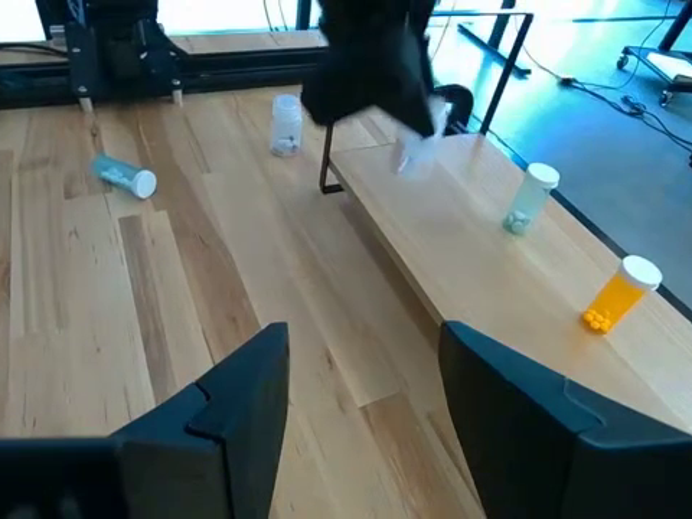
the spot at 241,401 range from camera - 2.6 in
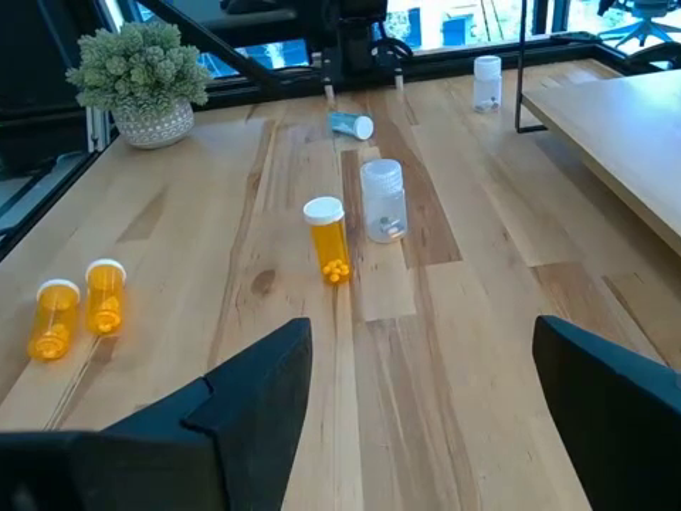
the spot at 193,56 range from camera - 22.8 in
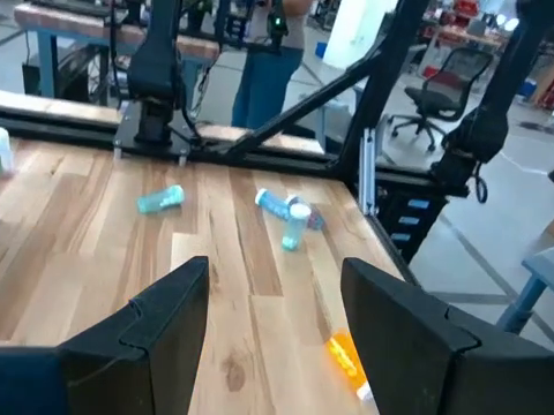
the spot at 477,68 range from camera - 137.6 in
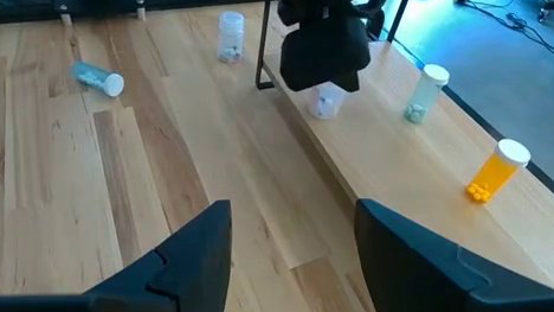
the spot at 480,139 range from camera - 17.0 in
